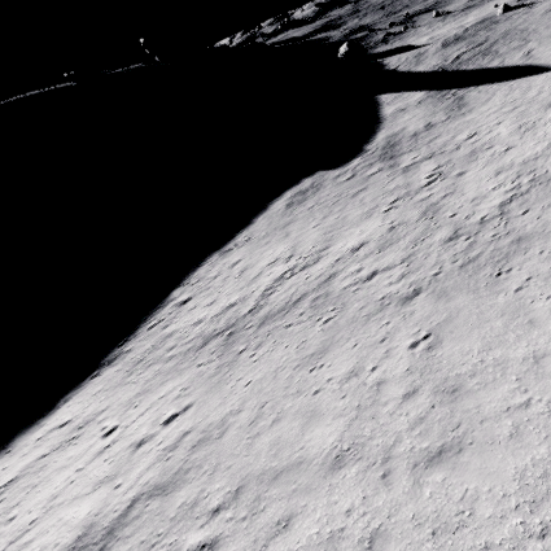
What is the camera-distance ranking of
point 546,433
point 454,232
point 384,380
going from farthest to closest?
point 454,232 > point 384,380 > point 546,433

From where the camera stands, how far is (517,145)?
72.2 ft

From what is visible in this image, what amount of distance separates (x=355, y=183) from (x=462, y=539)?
76.3 feet

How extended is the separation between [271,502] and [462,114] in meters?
30.9

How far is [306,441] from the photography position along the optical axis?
12017 mm

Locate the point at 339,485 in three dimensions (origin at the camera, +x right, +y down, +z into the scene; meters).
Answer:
(1.53, 4.93, 10.39)

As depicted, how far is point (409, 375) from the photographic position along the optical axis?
1205cm

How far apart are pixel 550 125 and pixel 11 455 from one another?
32579 millimetres

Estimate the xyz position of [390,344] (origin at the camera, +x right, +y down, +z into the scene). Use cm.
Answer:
(372, 215, 1349)

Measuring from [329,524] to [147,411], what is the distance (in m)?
10.5

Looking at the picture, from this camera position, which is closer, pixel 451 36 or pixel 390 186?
pixel 390 186

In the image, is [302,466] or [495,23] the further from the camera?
[495,23]

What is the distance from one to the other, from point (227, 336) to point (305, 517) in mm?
10236

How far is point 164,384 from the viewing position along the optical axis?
62.6 feet

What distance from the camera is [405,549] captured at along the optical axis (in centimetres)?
852

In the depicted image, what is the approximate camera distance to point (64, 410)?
21896mm

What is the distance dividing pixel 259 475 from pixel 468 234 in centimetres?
1195

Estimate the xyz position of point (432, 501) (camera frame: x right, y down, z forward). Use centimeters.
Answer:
(324, 458, 895)

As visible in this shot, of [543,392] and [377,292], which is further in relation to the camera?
[377,292]

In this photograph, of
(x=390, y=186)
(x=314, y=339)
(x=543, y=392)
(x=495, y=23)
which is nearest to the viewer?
(x=543, y=392)

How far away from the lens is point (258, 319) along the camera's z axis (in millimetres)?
19330

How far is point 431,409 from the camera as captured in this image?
35.3 feet

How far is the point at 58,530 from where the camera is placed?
1466 cm
